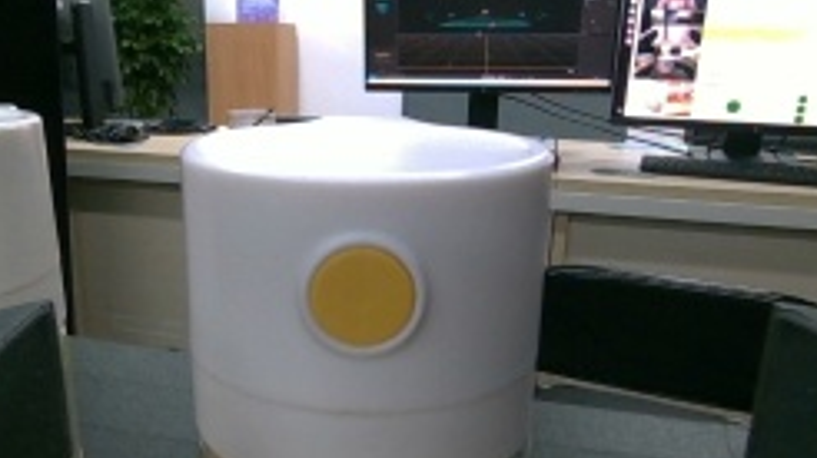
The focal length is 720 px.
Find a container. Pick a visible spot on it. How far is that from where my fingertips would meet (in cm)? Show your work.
Where the fingertips would meet: at (396, 320), depth ≈ 11.2 cm
Container: at (370, 220), depth ≈ 9.0 cm
Forward = object depth − fingertip depth = 9.0 − 11.2 = -2.2 cm
Right of the fingertips ≈ -0.5 cm
Down from the fingertips ≈ -1.4 cm
Distance = √(forward² + right² + down²) = √((-2.2)² + (-0.5)² + (-1.4)²) = 2.7 cm
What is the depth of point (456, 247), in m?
0.093
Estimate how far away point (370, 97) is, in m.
4.468
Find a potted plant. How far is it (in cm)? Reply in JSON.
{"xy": [157, 41], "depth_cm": 425.3}
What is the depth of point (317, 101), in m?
4.581
